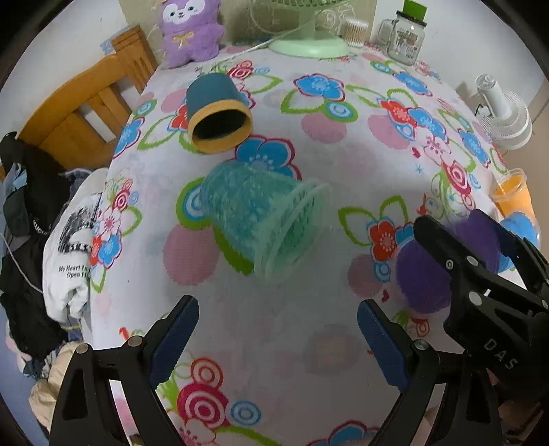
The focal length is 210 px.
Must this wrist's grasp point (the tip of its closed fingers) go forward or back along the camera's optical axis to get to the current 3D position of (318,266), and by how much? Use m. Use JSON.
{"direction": "forward", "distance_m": 0.041}

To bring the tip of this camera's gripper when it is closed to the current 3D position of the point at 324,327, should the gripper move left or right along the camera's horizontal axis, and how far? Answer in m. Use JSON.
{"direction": "right", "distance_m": 0.039}

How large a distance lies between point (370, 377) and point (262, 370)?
0.307ft

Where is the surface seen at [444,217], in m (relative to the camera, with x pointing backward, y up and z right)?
(-0.180, 0.024, 0.187)

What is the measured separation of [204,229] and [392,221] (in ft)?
0.582

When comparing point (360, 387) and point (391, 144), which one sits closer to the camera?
point (360, 387)

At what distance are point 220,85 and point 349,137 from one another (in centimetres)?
15.9

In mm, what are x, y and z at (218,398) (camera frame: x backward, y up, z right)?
(-139, -139, -51)

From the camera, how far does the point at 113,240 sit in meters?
0.188

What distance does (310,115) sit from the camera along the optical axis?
0.226 m

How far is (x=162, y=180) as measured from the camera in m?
0.206

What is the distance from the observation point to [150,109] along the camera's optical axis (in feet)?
0.841

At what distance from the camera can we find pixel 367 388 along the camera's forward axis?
0.448 feet

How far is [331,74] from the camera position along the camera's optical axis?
26.1cm

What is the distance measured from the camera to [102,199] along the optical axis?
0.207 m

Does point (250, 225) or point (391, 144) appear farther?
point (391, 144)

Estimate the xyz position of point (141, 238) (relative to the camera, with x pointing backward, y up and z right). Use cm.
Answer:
(-18.7, 0.1, -14.0)

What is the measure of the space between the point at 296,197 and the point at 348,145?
14.3 cm

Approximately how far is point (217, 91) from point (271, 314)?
0.736 ft

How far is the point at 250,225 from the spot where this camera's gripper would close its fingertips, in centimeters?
4.6

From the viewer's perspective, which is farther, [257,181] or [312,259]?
[312,259]

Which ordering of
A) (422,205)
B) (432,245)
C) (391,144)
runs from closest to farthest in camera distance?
(432,245) → (422,205) → (391,144)

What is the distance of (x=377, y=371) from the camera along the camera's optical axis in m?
0.141

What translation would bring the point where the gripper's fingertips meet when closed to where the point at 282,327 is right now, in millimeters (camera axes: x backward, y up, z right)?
(-28, -36, 5)

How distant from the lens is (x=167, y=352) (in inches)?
2.88

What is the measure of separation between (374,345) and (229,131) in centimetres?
24.0

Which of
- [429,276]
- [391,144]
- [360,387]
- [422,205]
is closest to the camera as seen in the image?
[429,276]
